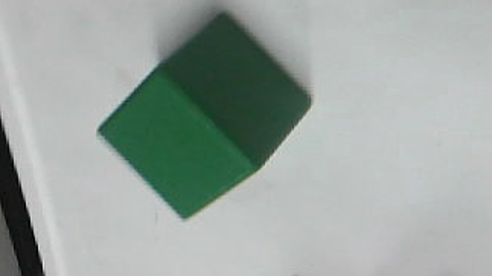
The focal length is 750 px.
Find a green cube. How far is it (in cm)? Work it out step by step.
Location: (215, 109)
Endpoints: (146, 179), (268, 56)
Size in pixels = sqrt((268 - 146)^2 + (179 - 56)^2) = 173 px
True size ≈ 6.1 cm
Distance = focal length * true size / size in pixels = 750 * 6.1 / 173 = 26.4 cm
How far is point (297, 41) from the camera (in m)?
0.263
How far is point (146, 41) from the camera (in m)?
0.298
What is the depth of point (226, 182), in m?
0.248
